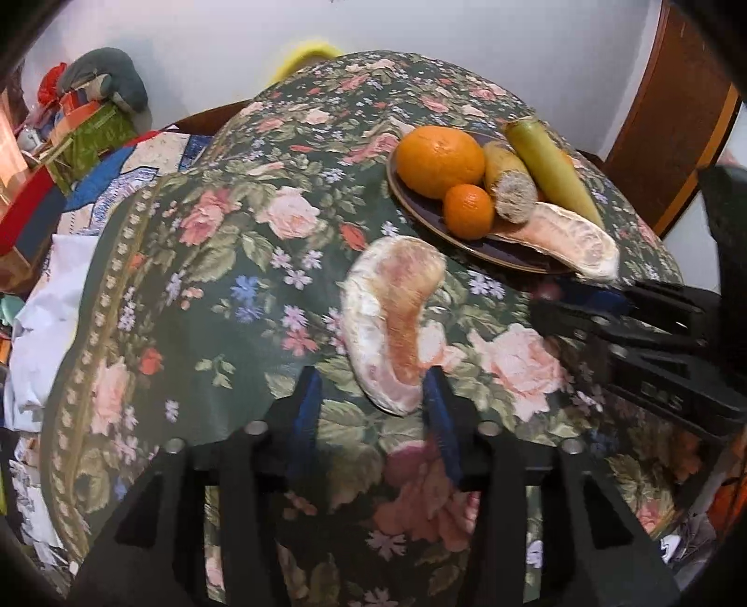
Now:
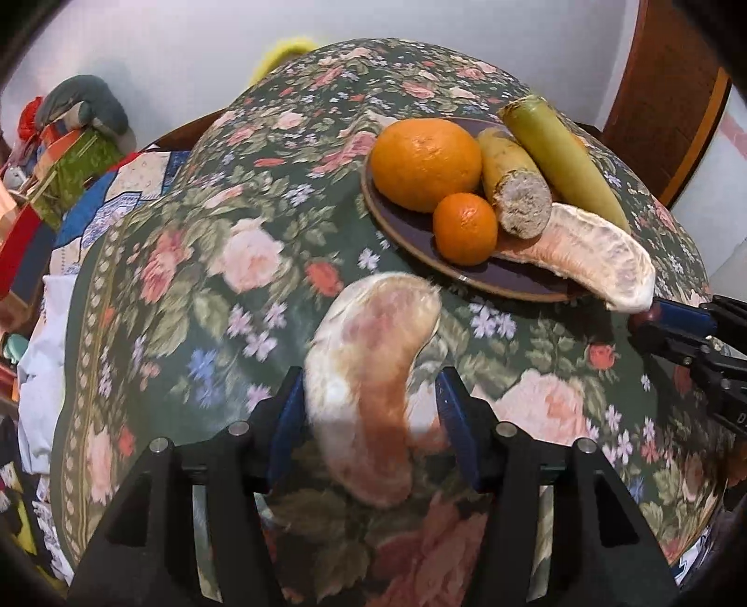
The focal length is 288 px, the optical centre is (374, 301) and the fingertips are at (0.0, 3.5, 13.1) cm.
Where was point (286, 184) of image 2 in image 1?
[321, 167]
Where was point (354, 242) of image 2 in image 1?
[378, 216]
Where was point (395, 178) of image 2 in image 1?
[415, 167]
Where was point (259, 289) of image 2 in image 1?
[298, 239]
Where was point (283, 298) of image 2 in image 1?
[319, 247]
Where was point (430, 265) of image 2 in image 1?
[439, 235]
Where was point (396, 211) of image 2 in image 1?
[413, 197]
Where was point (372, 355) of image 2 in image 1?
[395, 289]
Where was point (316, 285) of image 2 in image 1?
[347, 241]
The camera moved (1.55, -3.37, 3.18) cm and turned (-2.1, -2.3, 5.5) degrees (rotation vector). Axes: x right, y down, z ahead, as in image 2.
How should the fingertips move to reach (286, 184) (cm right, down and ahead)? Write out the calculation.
Match in image 1: (321, 167)
Lens distortion: small
Corrected for the turn = (321, 167) rotated by (2.1, 2.3, -5.5) degrees = (319, 160)
Parallax in x = 319 - 286 = 33 px
Pixels from centre = 319 - 374 = -55 px
Depth = (focal length × move right - pixels from centre × move ahead) / parallax = (288 × 1.55 - (-55) × 3.18) / 33 = (446.4 - (-174.9)) / 33 = 621.3 / 33 = 18.8 cm
Right of the camera ≈ -6.3 cm
Down from the camera ≈ -8.4 cm
From the fingertips = (right, down, depth) - fingertips = (-6.3, -8.4, 18.8) - (0.0, 3.5, 13.1) = (-6.3, -11.9, 5.7) cm
Between the fingers? no
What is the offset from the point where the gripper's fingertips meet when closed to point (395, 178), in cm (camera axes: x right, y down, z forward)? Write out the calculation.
Match in image 1: (415, 167)
Lens distortion: too large to triangulate
Depth by eye ≈ 13.7 cm
Right of the camera ≈ 1.1 cm
Down from the camera ≈ -6.2 cm
From the fingertips = (right, down, depth) - fingertips = (1.1, -6.2, 13.7) - (0.0, 3.5, 13.1) = (1.1, -9.7, 0.6) cm
Between the fingers? no
